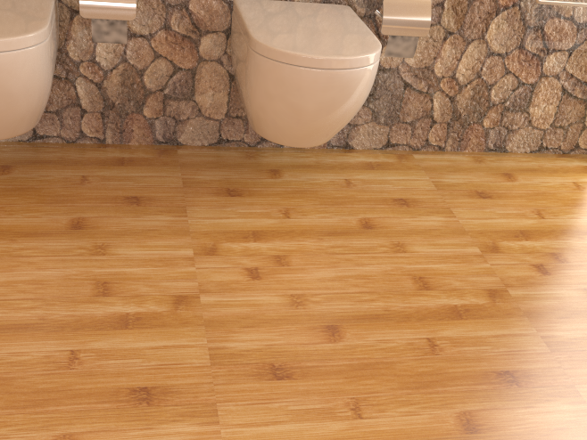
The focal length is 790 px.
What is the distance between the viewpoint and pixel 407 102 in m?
2.73

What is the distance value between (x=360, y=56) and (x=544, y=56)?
953 mm

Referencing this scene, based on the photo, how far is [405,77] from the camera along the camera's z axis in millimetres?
2684

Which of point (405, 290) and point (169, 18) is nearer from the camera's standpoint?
point (405, 290)

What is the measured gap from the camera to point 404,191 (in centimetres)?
258

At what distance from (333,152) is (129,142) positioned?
2.28 feet

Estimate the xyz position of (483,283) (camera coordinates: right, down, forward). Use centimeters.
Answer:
(52, 17, 215)

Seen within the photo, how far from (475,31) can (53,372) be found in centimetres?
176

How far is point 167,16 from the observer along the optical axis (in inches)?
95.8

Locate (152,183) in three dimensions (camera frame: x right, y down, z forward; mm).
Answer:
(-430, -110, 2435)

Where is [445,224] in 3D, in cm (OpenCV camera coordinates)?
(46, 2, 242)

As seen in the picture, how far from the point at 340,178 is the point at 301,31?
566 mm

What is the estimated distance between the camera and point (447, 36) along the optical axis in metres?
2.64

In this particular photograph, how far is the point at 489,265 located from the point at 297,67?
78 centimetres

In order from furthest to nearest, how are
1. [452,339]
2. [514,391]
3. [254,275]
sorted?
[254,275], [452,339], [514,391]

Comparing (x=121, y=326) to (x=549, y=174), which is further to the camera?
(x=549, y=174)

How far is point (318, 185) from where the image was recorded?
2.55 m

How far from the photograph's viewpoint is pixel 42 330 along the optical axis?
1.78 meters

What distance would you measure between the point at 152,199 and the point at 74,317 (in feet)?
1.98

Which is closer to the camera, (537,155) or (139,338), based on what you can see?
(139,338)

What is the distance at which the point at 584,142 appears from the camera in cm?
296

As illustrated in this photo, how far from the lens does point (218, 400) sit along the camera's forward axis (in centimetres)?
164

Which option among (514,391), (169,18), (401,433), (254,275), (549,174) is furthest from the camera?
(549,174)
